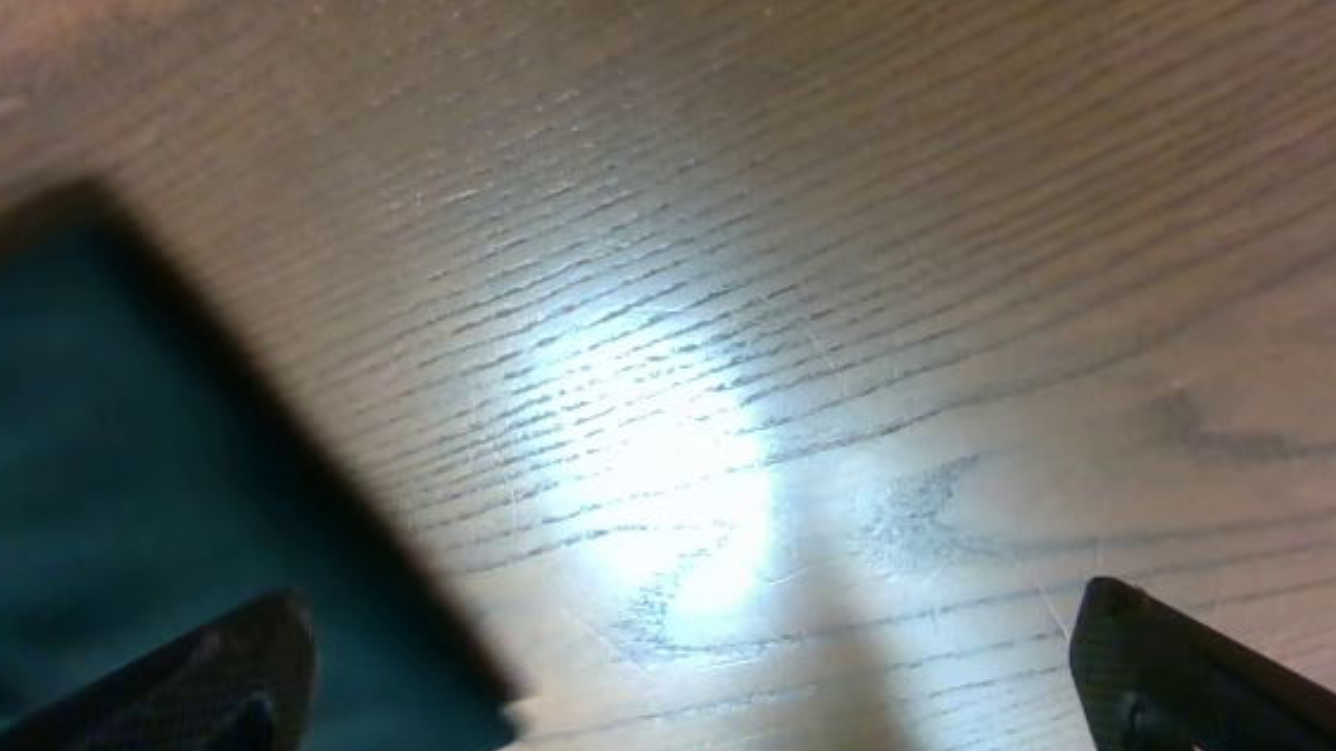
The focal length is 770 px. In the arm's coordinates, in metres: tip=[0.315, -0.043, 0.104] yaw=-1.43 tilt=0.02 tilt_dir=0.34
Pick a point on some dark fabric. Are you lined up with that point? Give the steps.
Dark fabric: pixel (141, 502)
Going straight down, the gripper lands at: (691, 321)
Offset right in the image ~ -0.169 m
Offset up in the image ~ -0.063 m
Image right, in the arm's axes = (cos(yaw), sin(yaw)) = (cos(-1.43), sin(-1.43)) = (0.140, -0.990)
Image up, in the arm's axes = (-sin(yaw), cos(yaw)) = (0.990, 0.140)
Move = offset right * image right + offset up * image up = -0.169 * (0.140, -0.990) + (-0.063) * (0.990, 0.140) = (-0.086, 0.158) m
New position = tip + move = (0.315, -0.043) + (-0.086, 0.158) = (0.229, 0.115) m
Length of the move = sqrt((-0.086)**2 + 0.158**2) = 0.180 m
Lined up (within 0.02 m)? 0.180 >= 0.02, so no
